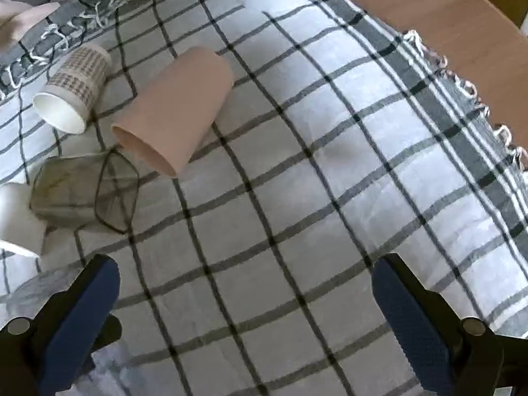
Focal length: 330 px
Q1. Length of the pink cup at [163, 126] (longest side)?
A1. I'd put the pink cup at [163, 126] at 11.8 cm.

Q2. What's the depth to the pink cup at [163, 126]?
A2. Somewhere near 25.0 cm.

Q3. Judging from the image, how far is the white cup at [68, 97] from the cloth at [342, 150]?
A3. I'd say 27.4 cm.

